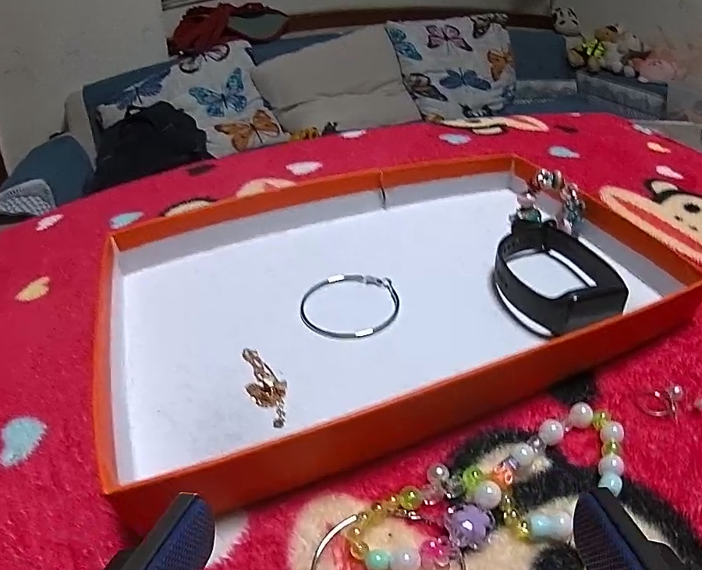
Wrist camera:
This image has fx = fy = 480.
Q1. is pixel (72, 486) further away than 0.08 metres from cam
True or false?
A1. true

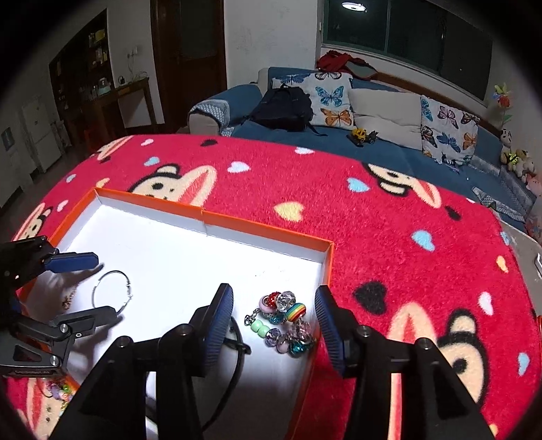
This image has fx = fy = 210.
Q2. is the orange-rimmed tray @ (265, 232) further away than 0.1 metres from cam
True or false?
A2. true

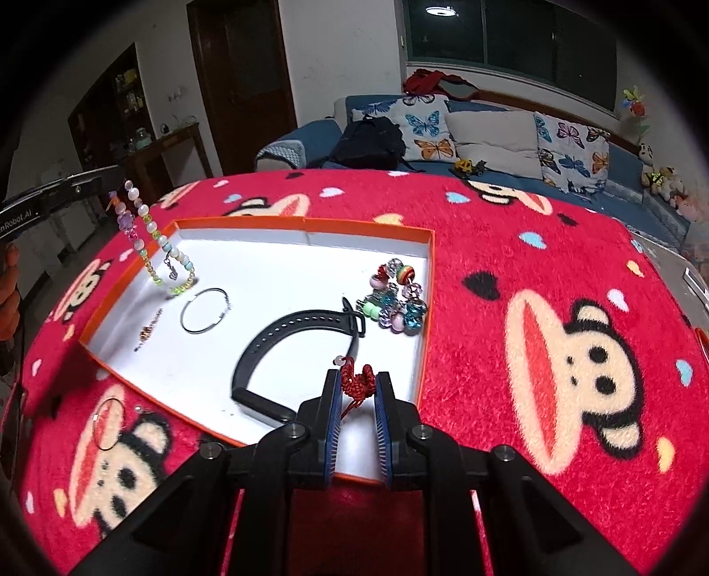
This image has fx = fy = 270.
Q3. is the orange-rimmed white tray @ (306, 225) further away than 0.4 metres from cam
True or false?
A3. false

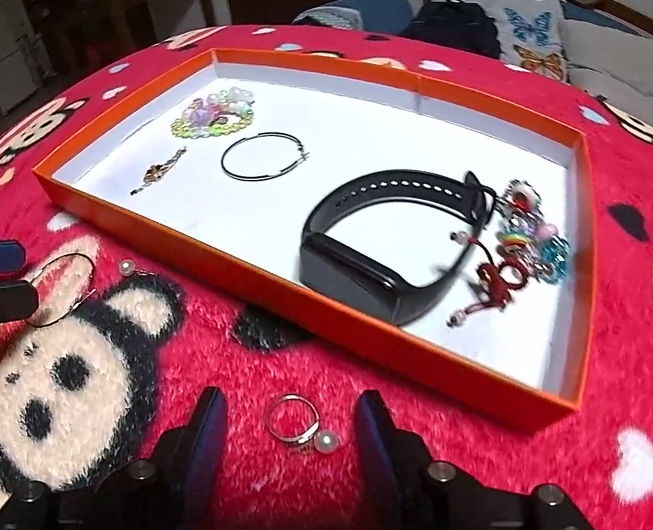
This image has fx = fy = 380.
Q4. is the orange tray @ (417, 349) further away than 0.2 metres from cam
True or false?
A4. false

